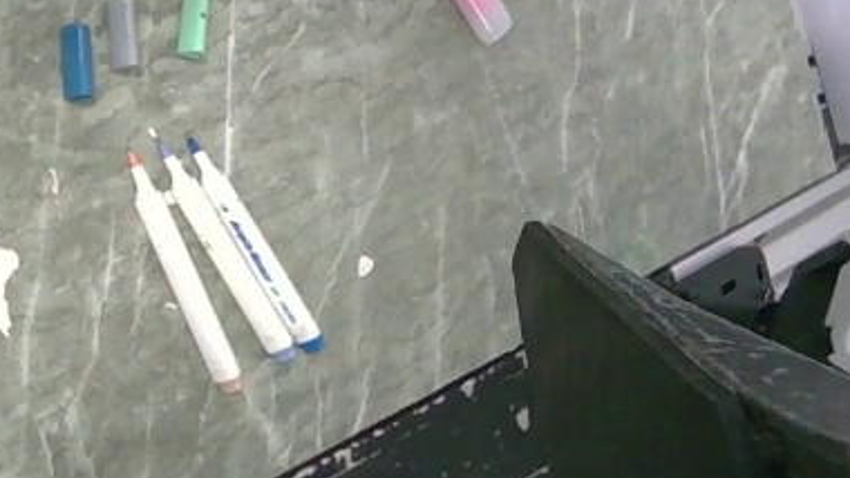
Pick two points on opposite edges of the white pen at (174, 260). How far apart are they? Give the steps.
Physical size ≈ 11.0 cm
Opposite edges: (128, 155), (233, 392)
Apparent size = √((233 − 128)² + (392 − 155)²) = 259 px
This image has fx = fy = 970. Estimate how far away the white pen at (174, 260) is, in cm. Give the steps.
Distance from the camera = focal length × physical size ÷ apparent size = 970 × 11.0 ÷ 259 = 41.2 cm
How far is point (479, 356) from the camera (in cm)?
49.9
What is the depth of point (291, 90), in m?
0.458
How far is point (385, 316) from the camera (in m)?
0.470
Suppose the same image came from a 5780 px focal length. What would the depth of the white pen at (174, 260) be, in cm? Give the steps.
Distance from the camera = focal length × physical size ÷ apparent size = 5780 × 11.0 ÷ 259 = 245.5 cm
